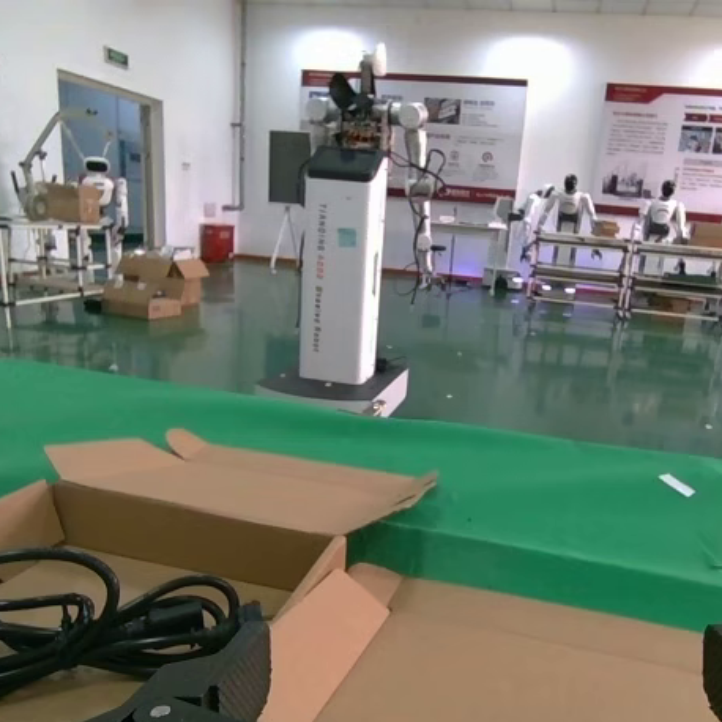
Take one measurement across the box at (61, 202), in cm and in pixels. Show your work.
Physical size ≈ 48.9 cm
Endpoints: (32, 200), (100, 206)
Size in pixels = √((100 − 32)² + (206 − 200)²) = 68 px
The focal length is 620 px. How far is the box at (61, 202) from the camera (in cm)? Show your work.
Distance = focal length × physical size ÷ size in pixels = 620 × 48.9 ÷ 68 = 445.9 cm
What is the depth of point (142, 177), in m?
6.003
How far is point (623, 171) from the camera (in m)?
6.046
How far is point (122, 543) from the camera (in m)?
0.482
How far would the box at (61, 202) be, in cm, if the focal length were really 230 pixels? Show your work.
Distance = focal length × physical size ÷ size in pixels = 230 × 48.9 ÷ 68 = 165.4 cm
